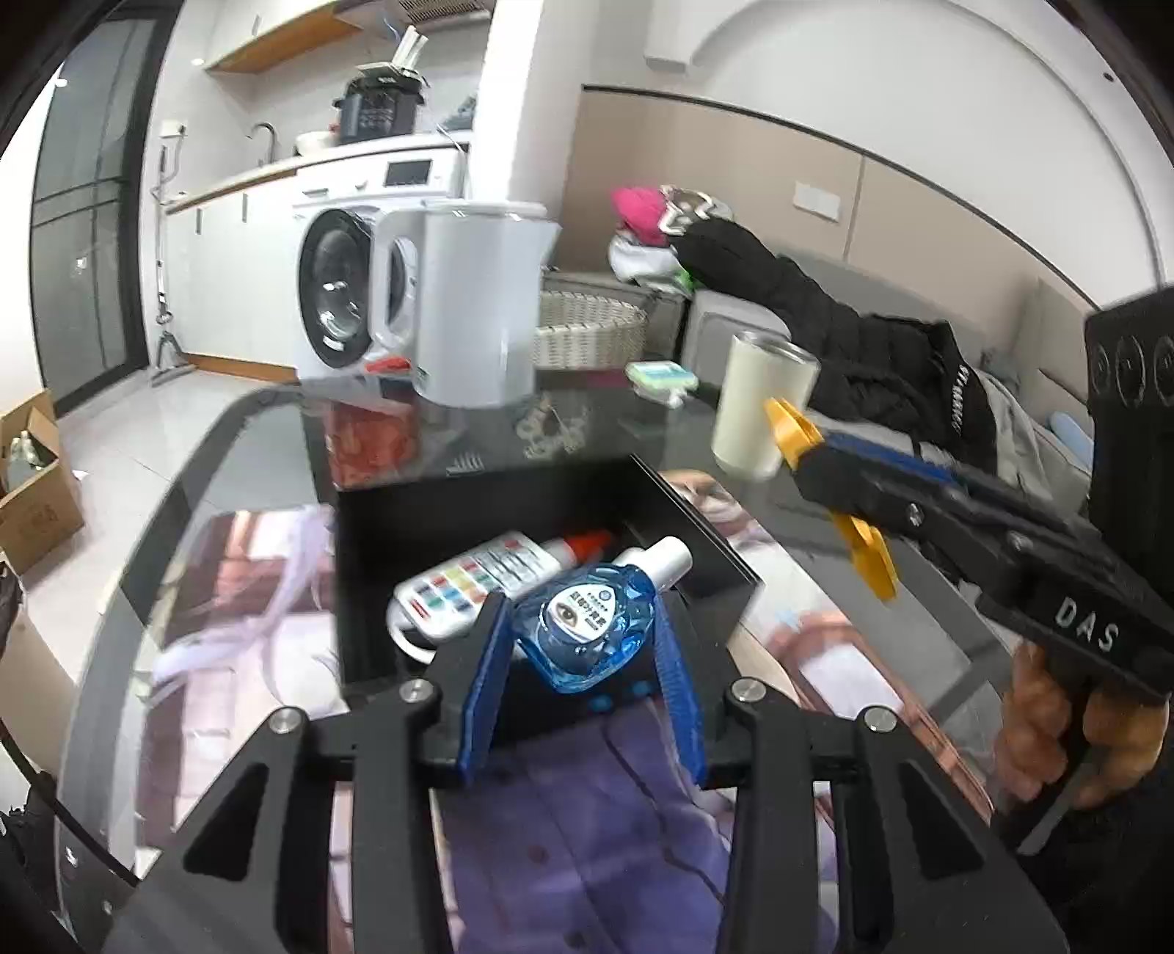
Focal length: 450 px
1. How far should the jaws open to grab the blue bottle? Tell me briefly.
The width of the blue bottle is 3 centimetres.
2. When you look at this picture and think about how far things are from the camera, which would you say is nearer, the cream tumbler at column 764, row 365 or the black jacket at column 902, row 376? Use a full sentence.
In the depth comparison of the cream tumbler at column 764, row 365 and the black jacket at column 902, row 376, the closer one is the cream tumbler.
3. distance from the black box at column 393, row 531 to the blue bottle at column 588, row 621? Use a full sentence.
The vector from the black box at column 393, row 531 to the blue bottle at column 588, row 621 has a length of 16 centimetres.
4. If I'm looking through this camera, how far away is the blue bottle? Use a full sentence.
Relative to the camera, the blue bottle sits at a depth of 11 centimetres.
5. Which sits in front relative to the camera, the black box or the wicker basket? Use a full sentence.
The nearer to the camera, of the black box and the wicker basket, is the black box.
